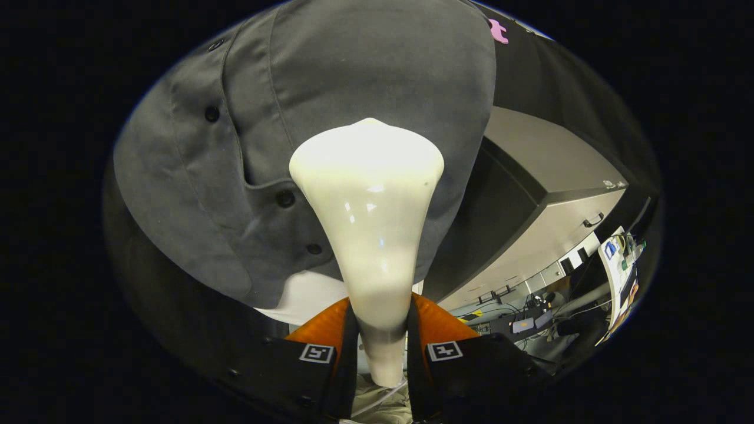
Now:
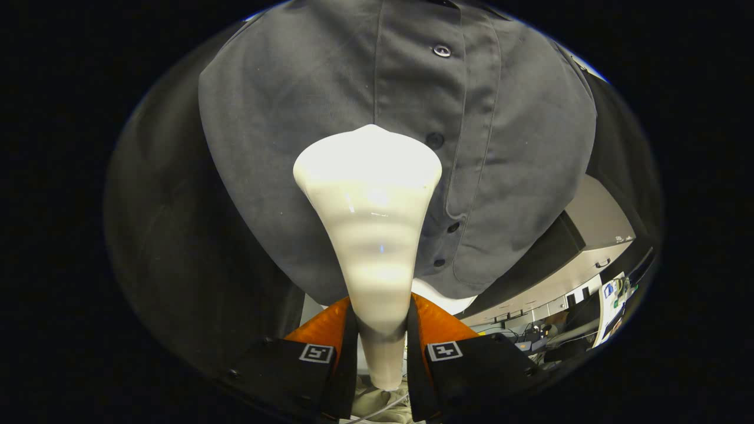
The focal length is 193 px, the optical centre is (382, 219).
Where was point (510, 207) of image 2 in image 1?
hidden
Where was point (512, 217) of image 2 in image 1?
hidden
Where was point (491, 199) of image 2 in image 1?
hidden
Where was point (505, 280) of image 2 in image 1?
[451, 260]
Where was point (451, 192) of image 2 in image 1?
[261, 162]
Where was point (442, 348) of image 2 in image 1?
on the gripper
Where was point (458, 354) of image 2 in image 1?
on the gripper
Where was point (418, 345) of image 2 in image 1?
on the gripper
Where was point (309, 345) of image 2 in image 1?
on the gripper
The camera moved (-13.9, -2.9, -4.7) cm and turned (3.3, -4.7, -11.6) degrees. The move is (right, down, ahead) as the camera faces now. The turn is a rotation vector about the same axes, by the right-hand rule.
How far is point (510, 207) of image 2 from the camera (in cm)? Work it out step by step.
Same point in image 1: hidden, so can't triangulate
Estimated depth ≈ 19.1 cm
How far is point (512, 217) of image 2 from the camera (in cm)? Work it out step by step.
Same point in image 1: hidden, so can't triangulate
Estimated depth ≈ 20.1 cm
